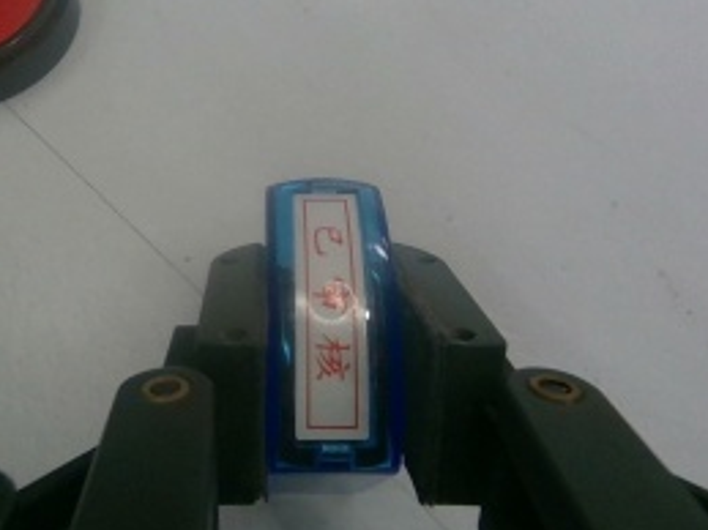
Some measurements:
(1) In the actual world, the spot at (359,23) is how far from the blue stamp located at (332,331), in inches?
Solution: around 5.1 inches
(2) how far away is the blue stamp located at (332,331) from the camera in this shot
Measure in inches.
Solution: around 3.4 inches
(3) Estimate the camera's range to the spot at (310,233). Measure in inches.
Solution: around 3.6 inches
